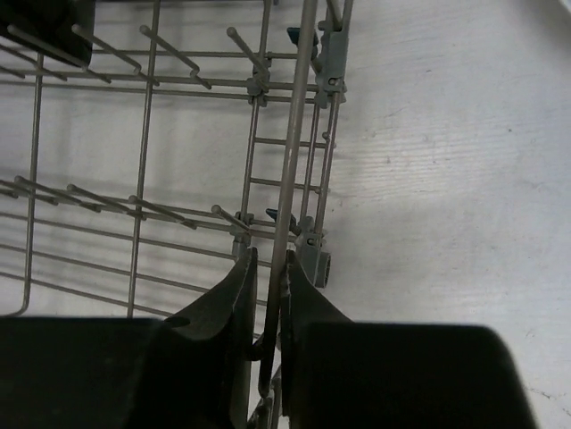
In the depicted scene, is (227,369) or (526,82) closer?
(227,369)

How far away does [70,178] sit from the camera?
323 mm

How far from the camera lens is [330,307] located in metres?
0.087

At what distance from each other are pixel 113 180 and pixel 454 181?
0.283 m

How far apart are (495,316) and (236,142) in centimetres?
23.3

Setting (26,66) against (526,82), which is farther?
(26,66)

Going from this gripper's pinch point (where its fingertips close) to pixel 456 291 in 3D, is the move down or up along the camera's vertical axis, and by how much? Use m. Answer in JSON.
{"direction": "down", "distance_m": 0.036}

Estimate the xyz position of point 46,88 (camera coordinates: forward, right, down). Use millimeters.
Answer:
(324, -224, -123)

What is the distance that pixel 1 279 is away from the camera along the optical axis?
0.362 m

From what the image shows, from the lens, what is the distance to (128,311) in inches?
12.29

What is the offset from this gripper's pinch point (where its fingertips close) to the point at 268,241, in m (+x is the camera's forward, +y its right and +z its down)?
(0.133, -0.008, 0.001)

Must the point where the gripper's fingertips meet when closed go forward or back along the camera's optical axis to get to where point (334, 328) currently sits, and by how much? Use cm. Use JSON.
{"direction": "back", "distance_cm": 11.1}

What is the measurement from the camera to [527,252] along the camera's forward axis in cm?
23.9

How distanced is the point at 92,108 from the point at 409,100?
271 millimetres

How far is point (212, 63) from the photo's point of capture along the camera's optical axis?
0.927ft

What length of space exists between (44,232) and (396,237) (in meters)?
0.333

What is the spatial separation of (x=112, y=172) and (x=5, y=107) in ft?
0.447

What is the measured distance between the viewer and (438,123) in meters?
0.249

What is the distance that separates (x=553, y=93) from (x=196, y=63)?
262 mm

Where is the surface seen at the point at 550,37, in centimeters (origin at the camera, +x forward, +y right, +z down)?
(22.9, 17.5, -12.1)

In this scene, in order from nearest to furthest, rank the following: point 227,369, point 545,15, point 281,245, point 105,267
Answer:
point 227,369 → point 281,245 → point 545,15 → point 105,267

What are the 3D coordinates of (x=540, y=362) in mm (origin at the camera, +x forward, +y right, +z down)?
(239, 176, 99)

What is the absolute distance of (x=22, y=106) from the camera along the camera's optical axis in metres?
0.332

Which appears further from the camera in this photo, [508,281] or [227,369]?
[508,281]

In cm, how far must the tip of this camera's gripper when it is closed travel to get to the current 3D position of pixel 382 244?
13.9

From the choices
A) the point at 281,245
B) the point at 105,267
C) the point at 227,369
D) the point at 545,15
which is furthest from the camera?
the point at 105,267

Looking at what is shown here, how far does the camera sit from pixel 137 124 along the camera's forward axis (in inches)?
11.92
